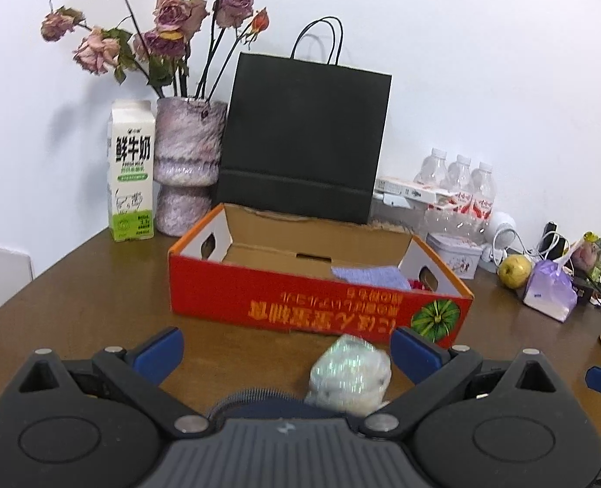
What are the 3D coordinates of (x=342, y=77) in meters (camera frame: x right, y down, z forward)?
(0.069, -0.266, 0.467)

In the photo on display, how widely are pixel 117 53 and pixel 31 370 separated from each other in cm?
47.2

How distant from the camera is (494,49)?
0.54 meters

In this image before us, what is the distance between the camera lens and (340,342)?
24.0 cm

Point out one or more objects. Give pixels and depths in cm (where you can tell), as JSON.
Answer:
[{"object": "blue-purple cloth", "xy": [370, 276]}, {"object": "black paper bag", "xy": [302, 138], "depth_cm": 50.0}, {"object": "dark blue pouch", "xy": [263, 405], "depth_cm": 20.2}, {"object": "red cardboard box", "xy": [315, 303], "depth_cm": 31.7}, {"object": "milk carton", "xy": [131, 168], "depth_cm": 45.7}]

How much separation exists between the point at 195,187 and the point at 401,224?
0.37m

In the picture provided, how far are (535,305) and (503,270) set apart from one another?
10.5 centimetres

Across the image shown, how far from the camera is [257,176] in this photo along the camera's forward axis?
20.25 inches

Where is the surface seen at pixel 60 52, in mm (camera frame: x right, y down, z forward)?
(-548, -450, 496)

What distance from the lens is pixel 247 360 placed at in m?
0.28

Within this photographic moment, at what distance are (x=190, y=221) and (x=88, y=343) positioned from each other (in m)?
0.32

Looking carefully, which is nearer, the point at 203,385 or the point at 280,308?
the point at 203,385

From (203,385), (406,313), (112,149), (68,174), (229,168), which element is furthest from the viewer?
(68,174)

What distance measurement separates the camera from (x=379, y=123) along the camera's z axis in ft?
1.59

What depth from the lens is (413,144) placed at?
0.62 m

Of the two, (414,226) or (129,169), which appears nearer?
(129,169)

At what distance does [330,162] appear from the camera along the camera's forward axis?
0.51 meters

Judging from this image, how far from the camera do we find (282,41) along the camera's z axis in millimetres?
538
